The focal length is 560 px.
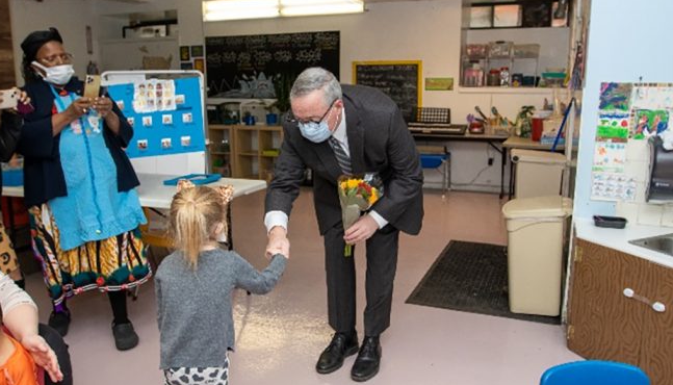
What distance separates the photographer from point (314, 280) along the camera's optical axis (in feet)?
13.1

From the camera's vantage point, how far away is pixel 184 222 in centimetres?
172

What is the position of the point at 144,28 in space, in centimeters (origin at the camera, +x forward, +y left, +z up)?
(857, 295, 251)

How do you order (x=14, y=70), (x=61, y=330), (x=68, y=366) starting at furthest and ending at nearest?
(x=14, y=70) > (x=61, y=330) > (x=68, y=366)

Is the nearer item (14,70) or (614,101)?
(614,101)

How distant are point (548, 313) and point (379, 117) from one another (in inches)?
68.2

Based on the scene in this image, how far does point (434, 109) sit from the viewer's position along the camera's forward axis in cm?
708

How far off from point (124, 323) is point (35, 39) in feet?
4.98

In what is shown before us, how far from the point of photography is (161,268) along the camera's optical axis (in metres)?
1.80

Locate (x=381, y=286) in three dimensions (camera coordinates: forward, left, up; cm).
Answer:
(269, -22, -45)

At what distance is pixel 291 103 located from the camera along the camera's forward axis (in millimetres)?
2174

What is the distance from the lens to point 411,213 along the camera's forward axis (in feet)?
8.59

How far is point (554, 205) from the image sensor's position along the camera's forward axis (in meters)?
3.19

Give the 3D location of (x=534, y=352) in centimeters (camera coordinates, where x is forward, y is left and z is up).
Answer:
(288, -102, -82)

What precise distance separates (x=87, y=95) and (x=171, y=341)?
147 cm

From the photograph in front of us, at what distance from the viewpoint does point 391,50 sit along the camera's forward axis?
7112 mm

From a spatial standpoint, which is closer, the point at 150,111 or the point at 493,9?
the point at 150,111

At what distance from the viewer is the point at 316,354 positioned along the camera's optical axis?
114 inches

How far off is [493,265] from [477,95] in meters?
3.20

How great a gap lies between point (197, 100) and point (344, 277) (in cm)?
188

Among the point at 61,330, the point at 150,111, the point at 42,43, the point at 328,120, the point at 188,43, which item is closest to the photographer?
the point at 328,120

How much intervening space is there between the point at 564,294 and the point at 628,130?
39.1 inches

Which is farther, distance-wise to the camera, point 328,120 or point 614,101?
point 614,101
